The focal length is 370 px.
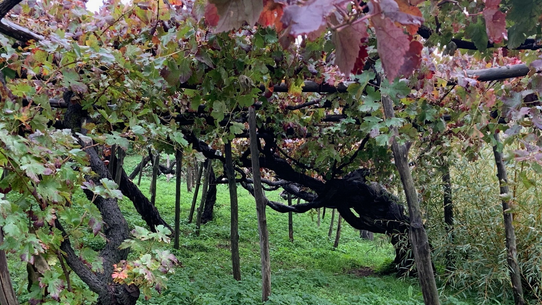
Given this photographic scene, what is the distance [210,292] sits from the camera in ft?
15.4

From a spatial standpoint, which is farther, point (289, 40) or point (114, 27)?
point (114, 27)

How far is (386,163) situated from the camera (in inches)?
203

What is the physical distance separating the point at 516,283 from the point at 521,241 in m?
0.71

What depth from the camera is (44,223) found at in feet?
4.07

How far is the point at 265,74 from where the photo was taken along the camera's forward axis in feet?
7.12

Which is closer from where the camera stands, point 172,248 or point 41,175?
point 41,175

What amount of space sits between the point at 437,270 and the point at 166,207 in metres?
7.93

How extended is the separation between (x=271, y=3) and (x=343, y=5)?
0.29m

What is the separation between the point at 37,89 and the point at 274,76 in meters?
1.29

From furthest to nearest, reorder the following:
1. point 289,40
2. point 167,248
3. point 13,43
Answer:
point 167,248 → point 13,43 → point 289,40

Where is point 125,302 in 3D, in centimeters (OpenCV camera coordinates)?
(-68, 70, 172)

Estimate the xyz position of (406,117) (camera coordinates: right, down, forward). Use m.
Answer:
(1.25, -0.32, 3.47)

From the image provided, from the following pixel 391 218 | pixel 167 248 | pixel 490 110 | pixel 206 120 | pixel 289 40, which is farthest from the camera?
pixel 167 248

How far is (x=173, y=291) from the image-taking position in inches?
175

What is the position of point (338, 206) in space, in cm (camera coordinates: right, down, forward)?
(109, 88, 603)

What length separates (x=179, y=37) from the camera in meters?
1.81

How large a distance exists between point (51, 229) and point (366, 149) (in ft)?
13.5

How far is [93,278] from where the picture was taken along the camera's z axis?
166 centimetres

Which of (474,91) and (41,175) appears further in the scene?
(474,91)

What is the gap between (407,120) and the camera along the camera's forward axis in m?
3.53

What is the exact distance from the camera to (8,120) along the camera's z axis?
3.98 feet

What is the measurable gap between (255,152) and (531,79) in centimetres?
272
